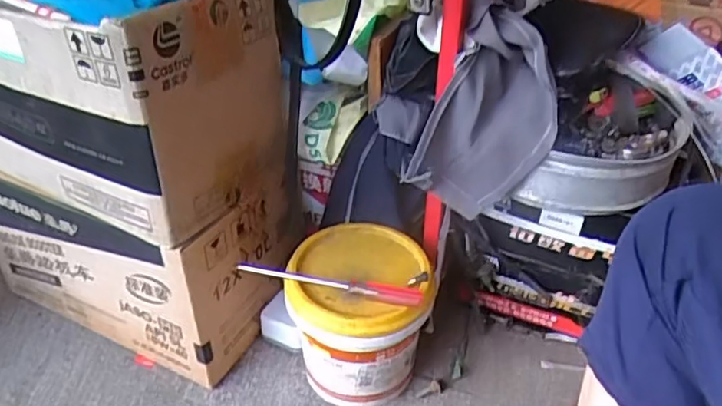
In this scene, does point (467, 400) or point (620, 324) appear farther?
point (467, 400)

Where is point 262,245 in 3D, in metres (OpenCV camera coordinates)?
(-0.131, 0.057, 0.811)

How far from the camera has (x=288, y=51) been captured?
735 millimetres

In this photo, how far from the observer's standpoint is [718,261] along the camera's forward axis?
1.264 ft

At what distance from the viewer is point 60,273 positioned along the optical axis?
2.755ft

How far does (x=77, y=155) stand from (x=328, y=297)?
316 mm

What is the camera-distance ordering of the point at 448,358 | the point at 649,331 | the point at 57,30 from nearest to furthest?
1. the point at 649,331
2. the point at 57,30
3. the point at 448,358

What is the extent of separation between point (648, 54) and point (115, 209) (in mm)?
679

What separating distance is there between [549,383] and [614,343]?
1.349 ft

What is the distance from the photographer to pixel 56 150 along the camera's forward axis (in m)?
0.67

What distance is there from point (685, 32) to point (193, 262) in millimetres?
639

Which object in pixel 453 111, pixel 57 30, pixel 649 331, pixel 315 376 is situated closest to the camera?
pixel 649 331

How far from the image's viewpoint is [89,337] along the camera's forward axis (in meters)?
0.88

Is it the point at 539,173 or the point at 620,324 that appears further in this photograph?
the point at 539,173

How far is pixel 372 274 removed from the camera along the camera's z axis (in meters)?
0.76

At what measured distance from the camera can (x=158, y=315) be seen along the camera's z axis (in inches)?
30.03

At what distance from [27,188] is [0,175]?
0.05 meters

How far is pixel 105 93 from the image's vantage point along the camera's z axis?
57.3 cm

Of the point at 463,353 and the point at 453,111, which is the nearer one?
the point at 453,111

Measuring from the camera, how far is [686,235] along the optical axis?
39.8cm

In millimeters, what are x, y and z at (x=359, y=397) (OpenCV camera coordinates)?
(-2, 247, 771)

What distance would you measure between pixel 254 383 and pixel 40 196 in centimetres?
36.1

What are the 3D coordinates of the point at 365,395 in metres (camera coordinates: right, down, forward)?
(0.006, 0.243, 0.763)
